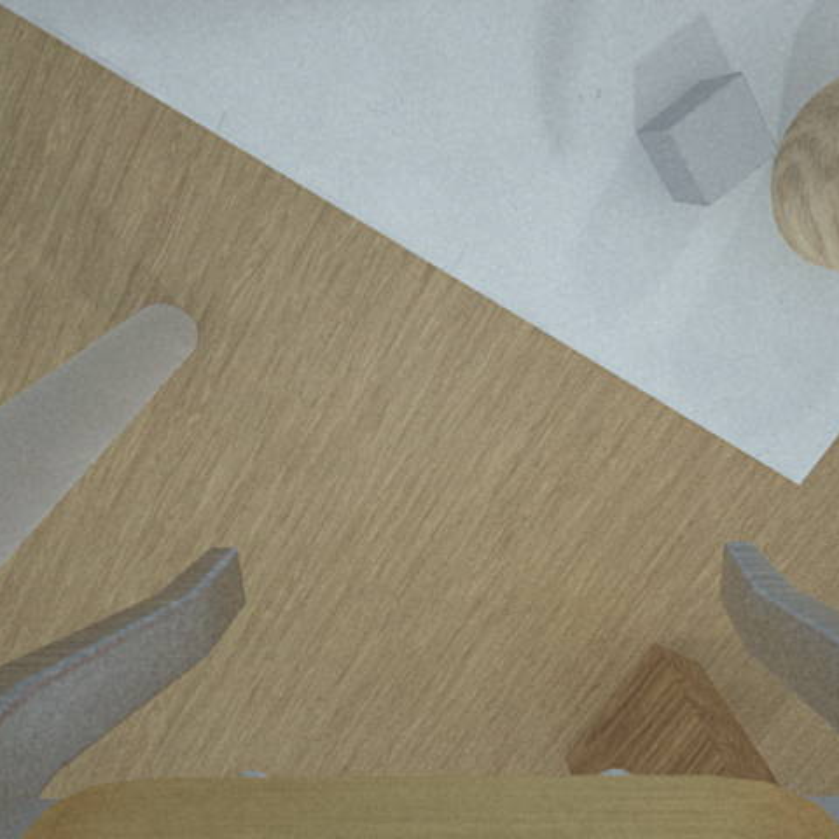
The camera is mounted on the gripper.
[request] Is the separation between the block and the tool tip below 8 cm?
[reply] no
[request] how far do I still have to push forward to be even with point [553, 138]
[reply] 9.2 cm
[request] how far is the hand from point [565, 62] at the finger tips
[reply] 13.9 cm
